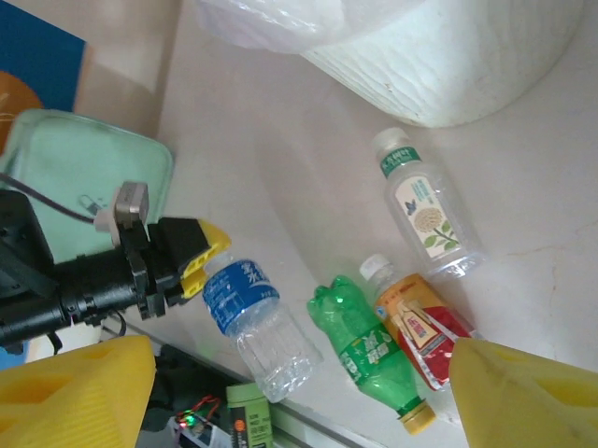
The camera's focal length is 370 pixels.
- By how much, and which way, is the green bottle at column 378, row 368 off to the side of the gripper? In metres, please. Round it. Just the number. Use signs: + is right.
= 0.07
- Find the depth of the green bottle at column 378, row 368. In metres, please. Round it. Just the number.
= 0.34
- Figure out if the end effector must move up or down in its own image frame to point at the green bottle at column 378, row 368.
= down
